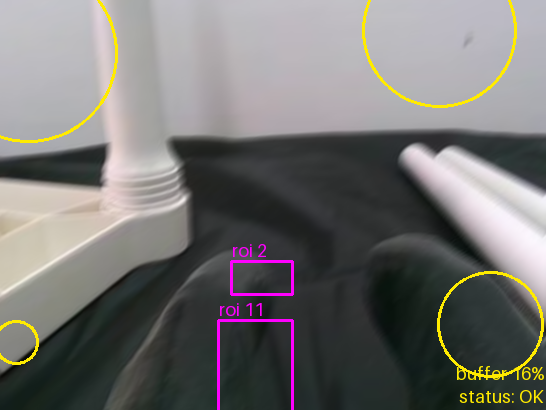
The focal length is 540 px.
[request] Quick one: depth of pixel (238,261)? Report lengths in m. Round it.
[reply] roughly 0.09 m
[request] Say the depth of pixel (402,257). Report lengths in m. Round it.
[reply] roughly 0.09 m
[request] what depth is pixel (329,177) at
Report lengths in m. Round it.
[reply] roughly 0.42 m
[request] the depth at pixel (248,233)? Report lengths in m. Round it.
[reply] roughly 0.34 m
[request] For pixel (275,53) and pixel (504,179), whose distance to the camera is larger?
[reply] pixel (275,53)
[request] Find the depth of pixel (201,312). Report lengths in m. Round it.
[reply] roughly 0.07 m
